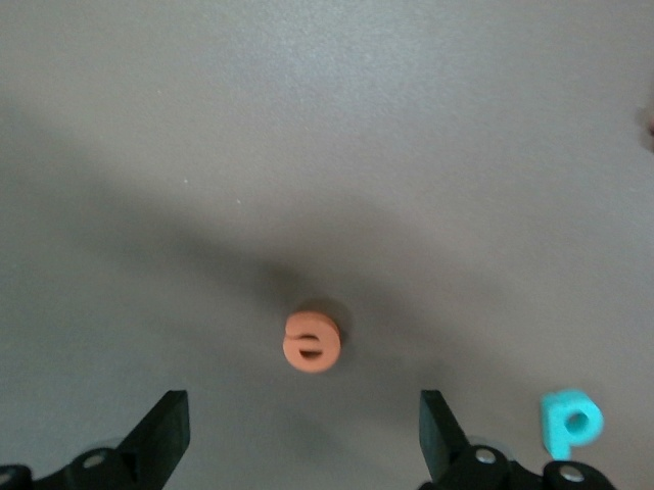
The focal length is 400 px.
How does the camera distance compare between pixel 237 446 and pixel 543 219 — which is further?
pixel 237 446

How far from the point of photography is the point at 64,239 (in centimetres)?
16.8

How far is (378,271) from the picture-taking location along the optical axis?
6.74 inches

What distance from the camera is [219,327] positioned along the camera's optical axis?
0.178 m

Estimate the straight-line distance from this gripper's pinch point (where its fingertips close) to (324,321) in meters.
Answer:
0.033

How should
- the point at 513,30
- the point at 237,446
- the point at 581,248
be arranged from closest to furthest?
1. the point at 513,30
2. the point at 581,248
3. the point at 237,446

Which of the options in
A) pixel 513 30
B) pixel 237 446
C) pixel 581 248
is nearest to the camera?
pixel 513 30

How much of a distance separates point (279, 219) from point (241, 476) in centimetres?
13.2

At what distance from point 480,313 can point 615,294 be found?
6.0cm

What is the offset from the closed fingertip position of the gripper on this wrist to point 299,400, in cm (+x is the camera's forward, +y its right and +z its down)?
(2.2, -0.4, 0.9)

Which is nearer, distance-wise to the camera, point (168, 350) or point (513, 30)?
point (513, 30)

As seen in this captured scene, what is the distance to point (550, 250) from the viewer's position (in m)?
0.169

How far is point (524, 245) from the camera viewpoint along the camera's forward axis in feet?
0.553

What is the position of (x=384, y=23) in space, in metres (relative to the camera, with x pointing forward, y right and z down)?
(0.148, 0.021, -0.085)

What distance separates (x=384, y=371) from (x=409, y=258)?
0.179 ft

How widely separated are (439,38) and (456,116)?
3.0 centimetres

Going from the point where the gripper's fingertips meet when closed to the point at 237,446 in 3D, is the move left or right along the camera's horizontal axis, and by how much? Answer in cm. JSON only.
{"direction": "left", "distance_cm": 3.5}

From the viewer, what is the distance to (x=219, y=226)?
0.167 meters

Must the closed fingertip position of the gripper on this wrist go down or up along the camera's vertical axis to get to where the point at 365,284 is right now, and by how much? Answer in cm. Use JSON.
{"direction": "up", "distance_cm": 4.7}

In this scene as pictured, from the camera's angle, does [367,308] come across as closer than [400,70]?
No

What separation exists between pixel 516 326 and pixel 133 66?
7.60 inches

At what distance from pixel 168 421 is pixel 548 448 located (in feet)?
0.566

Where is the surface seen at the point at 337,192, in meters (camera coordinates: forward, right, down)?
(0.163, 0.003, -0.023)

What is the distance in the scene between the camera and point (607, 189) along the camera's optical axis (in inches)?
6.41

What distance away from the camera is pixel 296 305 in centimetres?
17.5

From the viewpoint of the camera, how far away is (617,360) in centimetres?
18.1

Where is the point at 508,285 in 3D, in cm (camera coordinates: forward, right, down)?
(17.3, 7.8, 1.6)
